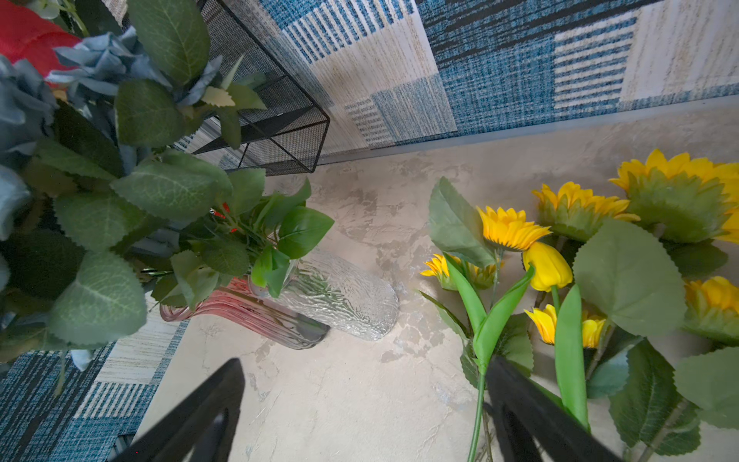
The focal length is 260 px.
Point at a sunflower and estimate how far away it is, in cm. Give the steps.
Location: (509, 231)
Edge pixels: (512, 250), (514, 210)
Apparent span = √((514 − 512)² + (250 − 210)²) = 40 px
Real span ≈ 3.9 cm
Distance = focal length × real span ÷ apparent span = 260 × 3.9 ÷ 40 = 25.4 cm
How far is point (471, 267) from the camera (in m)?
0.291
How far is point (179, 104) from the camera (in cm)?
16.9
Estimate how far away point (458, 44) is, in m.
0.349
